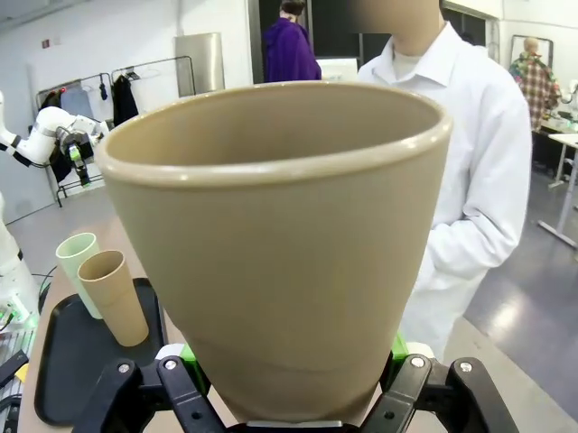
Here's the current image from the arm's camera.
Going by depth from the camera, is pixel [157, 89] the nearer one relative to pixel [155, 130]? Write 1 for yes and 0 for no.
=> 0
What's the camera depth reading for pixel [75, 148] in metres?
=> 0.68 m
From where the camera is, is pixel [153, 146] the more distant one compared to pixel [32, 169]? Write 1 for yes and 0 for no.
=> 0
What distance separates pixel [566, 224] from the camera in metres?
=> 2.43 m
